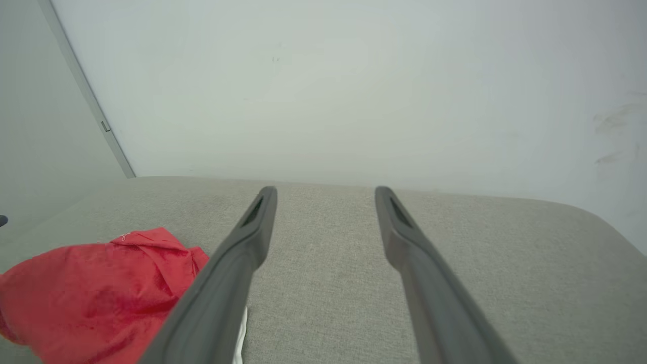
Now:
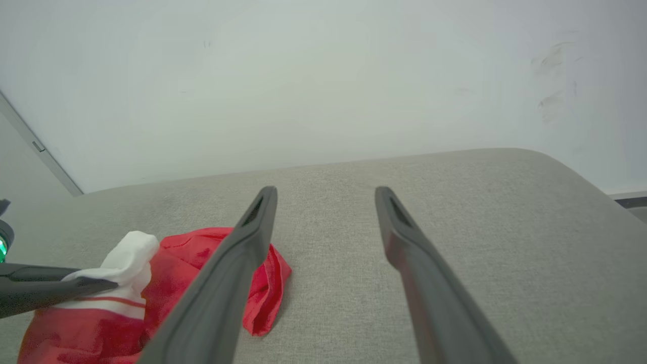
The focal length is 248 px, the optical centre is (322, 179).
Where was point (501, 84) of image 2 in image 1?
[558, 136]
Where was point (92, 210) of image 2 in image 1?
[148, 194]
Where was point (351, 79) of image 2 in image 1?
[404, 110]
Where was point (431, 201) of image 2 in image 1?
[476, 246]
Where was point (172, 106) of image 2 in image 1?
[231, 111]
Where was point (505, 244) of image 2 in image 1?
[550, 305]
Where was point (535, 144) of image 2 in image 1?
[585, 202]
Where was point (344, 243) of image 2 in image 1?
[386, 274]
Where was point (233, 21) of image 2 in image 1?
[303, 43]
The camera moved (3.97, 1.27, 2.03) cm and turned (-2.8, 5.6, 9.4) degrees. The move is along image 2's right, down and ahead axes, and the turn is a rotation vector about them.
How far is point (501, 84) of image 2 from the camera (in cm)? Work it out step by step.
Same point in image 1: (558, 136)
Lens distortion: too large to triangulate
Estimated depth: about 53.5 cm
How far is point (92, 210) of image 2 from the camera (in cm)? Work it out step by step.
Same point in image 1: (148, 194)
Lens distortion: too large to triangulate
Estimated depth: about 49.7 cm
